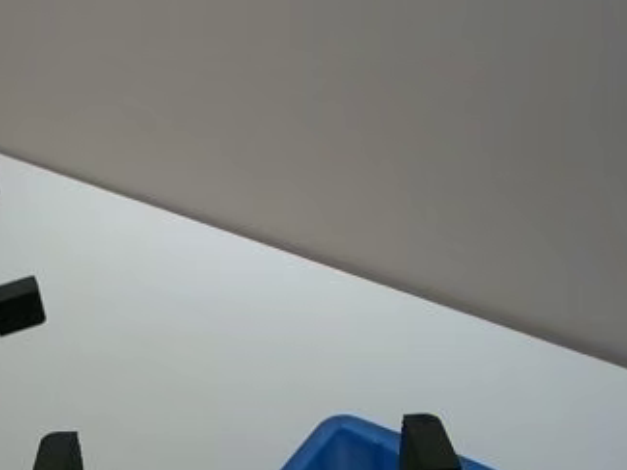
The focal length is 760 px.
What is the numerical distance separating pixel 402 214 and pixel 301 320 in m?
0.106

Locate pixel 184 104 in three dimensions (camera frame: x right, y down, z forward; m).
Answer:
(-0.110, -0.111, 0.642)

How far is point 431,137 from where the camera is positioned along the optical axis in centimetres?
52.0

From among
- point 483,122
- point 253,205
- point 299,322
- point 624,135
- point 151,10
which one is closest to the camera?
point 624,135

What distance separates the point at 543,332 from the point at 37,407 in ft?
1.144

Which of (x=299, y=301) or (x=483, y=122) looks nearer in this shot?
(x=483, y=122)

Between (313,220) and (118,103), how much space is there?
0.222 m

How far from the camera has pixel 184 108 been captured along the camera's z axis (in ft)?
2.115

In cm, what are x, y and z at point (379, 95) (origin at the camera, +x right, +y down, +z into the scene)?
(4.3, -9.5, 52.8)

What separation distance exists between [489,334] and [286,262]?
16.8 cm

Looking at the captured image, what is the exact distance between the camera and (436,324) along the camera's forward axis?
554mm

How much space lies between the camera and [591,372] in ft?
1.653

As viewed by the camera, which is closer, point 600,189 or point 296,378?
point 600,189

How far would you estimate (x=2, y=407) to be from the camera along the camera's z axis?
1.630 ft

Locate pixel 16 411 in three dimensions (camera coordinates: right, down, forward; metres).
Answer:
(-0.202, 0.120, 0.493)

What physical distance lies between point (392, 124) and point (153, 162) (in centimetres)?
26.5

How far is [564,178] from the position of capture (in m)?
0.479

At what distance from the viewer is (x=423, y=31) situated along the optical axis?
19.16 inches

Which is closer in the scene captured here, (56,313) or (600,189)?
(600,189)

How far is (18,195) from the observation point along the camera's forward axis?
0.726 meters

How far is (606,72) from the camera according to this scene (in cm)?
43.4

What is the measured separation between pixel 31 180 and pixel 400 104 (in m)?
0.413

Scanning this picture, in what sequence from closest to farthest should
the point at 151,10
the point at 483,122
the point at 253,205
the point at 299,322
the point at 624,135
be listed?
the point at 624,135, the point at 483,122, the point at 299,322, the point at 151,10, the point at 253,205
